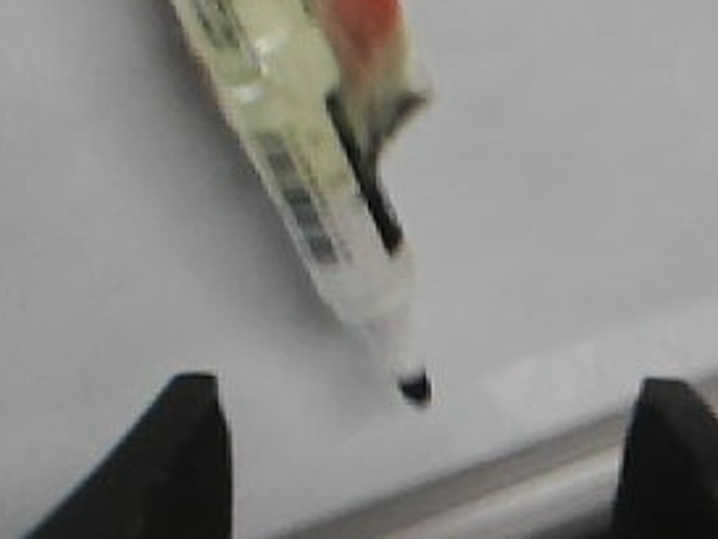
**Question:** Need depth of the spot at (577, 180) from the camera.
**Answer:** 20.6 centimetres

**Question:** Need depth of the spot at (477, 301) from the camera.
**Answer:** 21.3 centimetres

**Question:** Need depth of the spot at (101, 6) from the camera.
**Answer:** 17.6 centimetres

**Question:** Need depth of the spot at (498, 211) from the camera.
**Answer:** 20.5 centimetres

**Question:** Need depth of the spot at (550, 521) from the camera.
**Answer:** 23.8 centimetres

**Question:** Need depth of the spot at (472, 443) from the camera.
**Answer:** 22.9 centimetres

